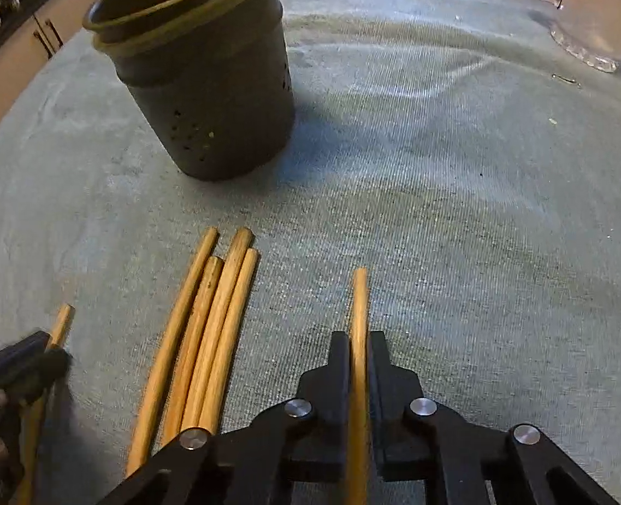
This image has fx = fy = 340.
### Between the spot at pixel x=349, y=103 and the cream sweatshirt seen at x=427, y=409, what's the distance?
I can't answer that: there isn't a cream sweatshirt in the photo.

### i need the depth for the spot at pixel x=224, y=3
Around 8.3 centimeters.

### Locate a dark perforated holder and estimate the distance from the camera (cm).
x=205, y=95, 11.5 centimeters

